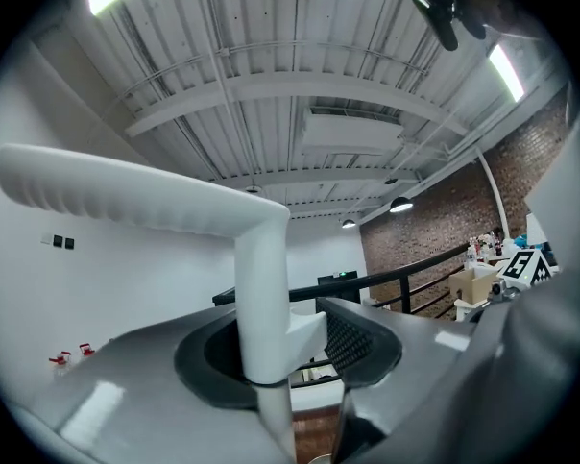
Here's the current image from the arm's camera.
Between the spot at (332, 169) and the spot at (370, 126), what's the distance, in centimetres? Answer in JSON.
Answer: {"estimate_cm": 143.0}
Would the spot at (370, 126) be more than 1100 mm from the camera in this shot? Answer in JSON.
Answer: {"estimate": true}
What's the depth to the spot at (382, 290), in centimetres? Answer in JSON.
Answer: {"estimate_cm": 518.8}
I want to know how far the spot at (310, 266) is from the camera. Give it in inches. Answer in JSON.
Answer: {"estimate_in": 231.7}
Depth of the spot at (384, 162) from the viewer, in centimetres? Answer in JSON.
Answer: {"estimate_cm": 282.5}
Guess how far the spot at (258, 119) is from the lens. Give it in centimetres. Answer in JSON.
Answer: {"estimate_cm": 161.2}
